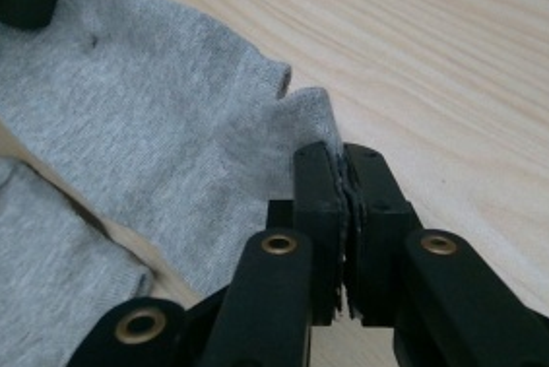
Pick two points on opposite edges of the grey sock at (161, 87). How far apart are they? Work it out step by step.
Physical size ≈ 7.9 cm
Endpoints: (79, 192), (214, 21)
Apparent size = √((214 - 79)² + (192 - 21)²) = 218 px
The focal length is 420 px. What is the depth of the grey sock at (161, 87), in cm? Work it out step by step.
Distance = focal length · physical size / apparent size = 420 · 7.9 / 218 = 15.2 cm
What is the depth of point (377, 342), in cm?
14.2
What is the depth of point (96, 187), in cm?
15.2
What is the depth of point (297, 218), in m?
0.076
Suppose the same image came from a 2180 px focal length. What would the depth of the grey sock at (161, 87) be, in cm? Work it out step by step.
Distance = focal length · physical size / apparent size = 2180 · 7.9 / 218 = 79.0 cm
